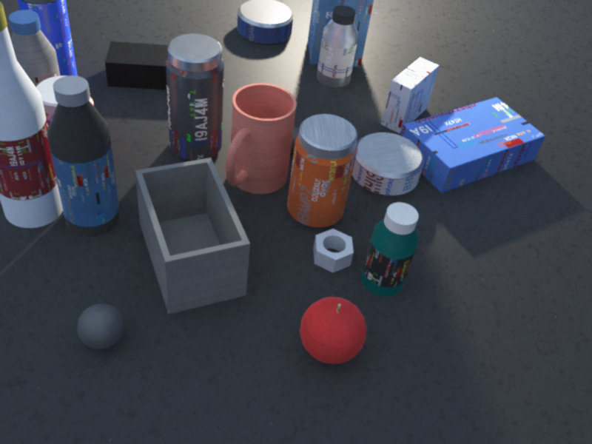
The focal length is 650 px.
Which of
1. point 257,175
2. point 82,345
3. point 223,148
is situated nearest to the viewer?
point 82,345

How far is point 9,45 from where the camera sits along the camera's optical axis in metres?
0.55

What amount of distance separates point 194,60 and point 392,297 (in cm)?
32.0

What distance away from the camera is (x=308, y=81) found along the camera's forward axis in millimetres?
920

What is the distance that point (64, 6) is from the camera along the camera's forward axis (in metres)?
0.77

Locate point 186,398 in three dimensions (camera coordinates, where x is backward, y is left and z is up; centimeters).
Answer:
(-55.6, 9.4, -15.2)

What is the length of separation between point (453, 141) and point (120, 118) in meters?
0.42

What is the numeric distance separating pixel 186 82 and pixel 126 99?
189mm

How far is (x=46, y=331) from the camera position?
58.8 centimetres

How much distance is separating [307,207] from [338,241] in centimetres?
4.9

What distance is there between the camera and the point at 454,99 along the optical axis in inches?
36.50

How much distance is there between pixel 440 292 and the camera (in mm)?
669

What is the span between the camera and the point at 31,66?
2.304 feet

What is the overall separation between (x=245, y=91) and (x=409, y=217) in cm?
24.2

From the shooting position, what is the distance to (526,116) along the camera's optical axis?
0.92 m

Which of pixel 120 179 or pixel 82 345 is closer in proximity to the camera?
pixel 82 345

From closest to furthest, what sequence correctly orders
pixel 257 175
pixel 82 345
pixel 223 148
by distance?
pixel 82 345
pixel 257 175
pixel 223 148

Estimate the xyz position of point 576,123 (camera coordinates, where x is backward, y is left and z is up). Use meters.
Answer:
(-0.916, -0.398, 0.139)

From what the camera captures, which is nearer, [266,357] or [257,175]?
[266,357]

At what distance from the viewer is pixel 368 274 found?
65.0 centimetres

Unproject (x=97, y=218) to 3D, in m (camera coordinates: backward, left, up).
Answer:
(-0.658, 0.202, 0.003)

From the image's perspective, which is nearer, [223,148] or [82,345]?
[82,345]

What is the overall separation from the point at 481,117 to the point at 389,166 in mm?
169
